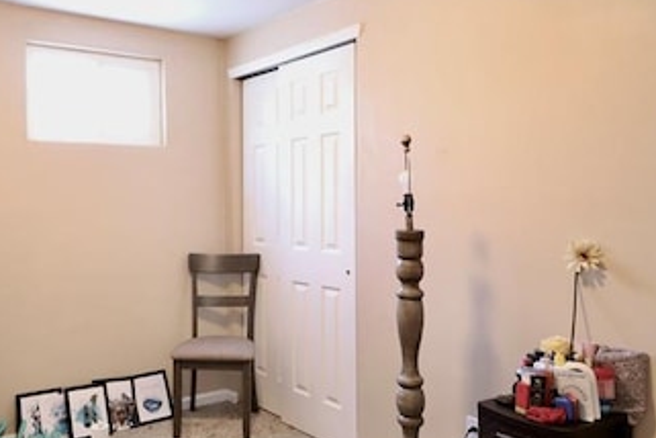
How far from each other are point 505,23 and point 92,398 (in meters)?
2.89

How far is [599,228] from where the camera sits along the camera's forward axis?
2237 mm

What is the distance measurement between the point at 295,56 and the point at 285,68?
15cm

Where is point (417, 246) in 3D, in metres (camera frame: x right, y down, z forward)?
(0.32, 0.10, 2.32)

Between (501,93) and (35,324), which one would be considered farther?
(35,324)

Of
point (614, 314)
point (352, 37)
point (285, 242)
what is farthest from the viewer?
point (285, 242)

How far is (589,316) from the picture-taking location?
7.46 feet

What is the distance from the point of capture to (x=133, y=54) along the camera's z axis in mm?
3622

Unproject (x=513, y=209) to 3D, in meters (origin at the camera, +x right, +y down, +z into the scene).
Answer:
(0.71, -0.04, 2.48)

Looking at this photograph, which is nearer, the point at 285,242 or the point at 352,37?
the point at 352,37

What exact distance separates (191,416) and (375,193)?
1833mm

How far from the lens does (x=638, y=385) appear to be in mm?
2102

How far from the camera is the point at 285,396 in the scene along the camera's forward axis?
12.1 ft

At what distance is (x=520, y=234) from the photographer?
8.07ft

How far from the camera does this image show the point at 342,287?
3249mm

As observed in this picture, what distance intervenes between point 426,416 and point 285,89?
1.96 metres

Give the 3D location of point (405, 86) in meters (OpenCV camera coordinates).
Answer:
(0.34, -0.61, 2.86)

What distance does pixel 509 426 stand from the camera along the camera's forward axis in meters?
2.07

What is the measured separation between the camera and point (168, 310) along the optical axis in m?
3.80

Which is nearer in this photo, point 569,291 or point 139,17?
point 569,291

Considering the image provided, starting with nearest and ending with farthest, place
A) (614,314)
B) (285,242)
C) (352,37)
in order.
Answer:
(614,314), (352,37), (285,242)

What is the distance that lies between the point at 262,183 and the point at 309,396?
1313 millimetres

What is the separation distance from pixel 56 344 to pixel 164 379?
71 centimetres
